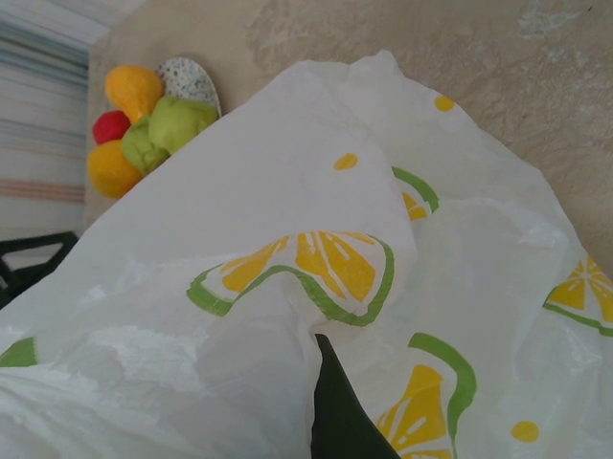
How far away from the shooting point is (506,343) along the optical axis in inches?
7.51

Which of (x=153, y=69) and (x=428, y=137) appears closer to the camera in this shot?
(x=428, y=137)

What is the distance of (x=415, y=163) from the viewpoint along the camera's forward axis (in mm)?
228

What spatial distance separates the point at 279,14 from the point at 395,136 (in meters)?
0.234

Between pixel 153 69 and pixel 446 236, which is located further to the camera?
pixel 153 69

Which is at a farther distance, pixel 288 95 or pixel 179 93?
pixel 179 93

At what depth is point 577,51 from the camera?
221mm

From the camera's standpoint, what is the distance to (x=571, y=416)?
0.587 feet

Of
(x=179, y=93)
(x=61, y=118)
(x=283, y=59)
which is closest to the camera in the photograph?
(x=283, y=59)

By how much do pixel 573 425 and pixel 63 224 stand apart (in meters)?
0.809

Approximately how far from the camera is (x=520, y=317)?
19.2cm

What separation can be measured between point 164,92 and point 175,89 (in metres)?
0.024

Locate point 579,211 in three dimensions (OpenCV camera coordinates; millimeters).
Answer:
(161, -9, 218)

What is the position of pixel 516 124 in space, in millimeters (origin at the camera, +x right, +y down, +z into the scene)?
(137, -66, 241)

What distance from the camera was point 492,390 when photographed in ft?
0.607

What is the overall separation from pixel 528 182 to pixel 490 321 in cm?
8.7

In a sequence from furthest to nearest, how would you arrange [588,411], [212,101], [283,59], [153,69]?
[153,69], [212,101], [283,59], [588,411]

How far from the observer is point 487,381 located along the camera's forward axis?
0.611 ft

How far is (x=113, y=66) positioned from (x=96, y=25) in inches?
2.96

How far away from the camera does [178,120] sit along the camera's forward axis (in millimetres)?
384

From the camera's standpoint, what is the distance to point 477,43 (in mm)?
258

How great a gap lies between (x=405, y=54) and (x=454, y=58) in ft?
0.132

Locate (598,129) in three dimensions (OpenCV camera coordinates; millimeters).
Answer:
(168, -56, 214)
